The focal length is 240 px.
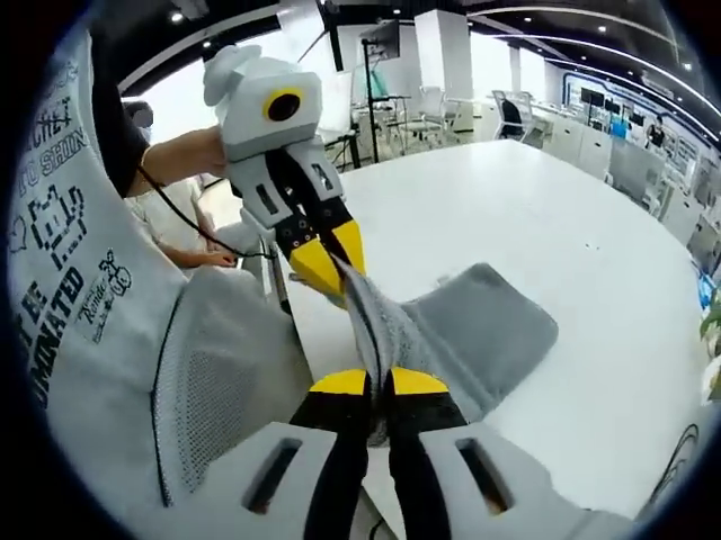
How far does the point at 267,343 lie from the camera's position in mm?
295

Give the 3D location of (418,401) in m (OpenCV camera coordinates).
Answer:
(0.017, 0.051, 0.076)

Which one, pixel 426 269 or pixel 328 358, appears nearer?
pixel 328 358

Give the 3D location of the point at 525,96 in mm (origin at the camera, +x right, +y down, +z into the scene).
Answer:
(1805, -1967, 1861)

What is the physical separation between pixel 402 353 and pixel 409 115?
152.49 inches

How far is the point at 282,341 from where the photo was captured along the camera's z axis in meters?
0.315

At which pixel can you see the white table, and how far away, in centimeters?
[541, 225], 43.8 centimeters

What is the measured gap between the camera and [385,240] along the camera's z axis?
0.465 metres

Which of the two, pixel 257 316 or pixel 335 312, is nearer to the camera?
pixel 257 316

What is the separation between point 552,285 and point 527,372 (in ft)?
0.571

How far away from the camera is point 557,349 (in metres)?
0.241

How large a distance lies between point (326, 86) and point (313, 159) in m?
0.893

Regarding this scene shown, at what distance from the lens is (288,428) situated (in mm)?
55

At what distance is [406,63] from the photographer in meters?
3.566

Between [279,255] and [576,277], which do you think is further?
[279,255]

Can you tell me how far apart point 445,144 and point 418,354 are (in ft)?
12.516

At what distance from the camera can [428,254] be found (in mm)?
418

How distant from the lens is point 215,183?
3773mm
